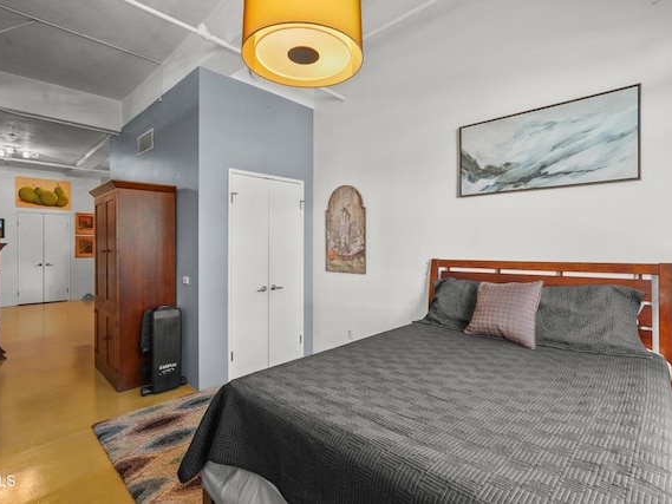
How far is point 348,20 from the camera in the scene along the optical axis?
4.97 feet

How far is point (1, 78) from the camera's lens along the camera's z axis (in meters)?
4.38

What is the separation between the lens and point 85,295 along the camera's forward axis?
944 cm

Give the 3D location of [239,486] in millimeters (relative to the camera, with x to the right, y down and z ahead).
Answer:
(-425, 1035, 1573)

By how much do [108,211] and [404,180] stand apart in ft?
10.1

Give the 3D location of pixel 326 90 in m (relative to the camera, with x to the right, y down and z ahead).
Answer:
(-0.10, -1.74, 3.82)

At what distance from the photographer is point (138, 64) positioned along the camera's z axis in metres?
4.15

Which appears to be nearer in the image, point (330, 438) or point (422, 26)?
point (330, 438)

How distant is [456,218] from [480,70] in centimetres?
122

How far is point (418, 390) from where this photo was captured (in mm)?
1596

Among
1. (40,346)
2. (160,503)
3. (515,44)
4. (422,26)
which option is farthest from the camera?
(40,346)

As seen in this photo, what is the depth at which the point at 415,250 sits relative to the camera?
3.38m

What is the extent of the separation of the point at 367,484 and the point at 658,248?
90.1 inches

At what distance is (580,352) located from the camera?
207 cm

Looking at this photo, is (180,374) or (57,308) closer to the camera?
(180,374)

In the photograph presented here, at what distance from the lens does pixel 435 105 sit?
318cm

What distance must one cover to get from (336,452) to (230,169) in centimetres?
314

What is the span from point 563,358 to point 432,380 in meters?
0.87

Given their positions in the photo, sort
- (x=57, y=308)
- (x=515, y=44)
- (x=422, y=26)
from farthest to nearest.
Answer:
(x=57, y=308) > (x=422, y=26) > (x=515, y=44)

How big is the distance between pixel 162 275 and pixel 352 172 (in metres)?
2.33

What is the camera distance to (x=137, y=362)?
3.65m

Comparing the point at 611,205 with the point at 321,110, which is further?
the point at 321,110

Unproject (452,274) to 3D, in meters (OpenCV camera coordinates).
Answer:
(1.02, 0.19, 3.06)
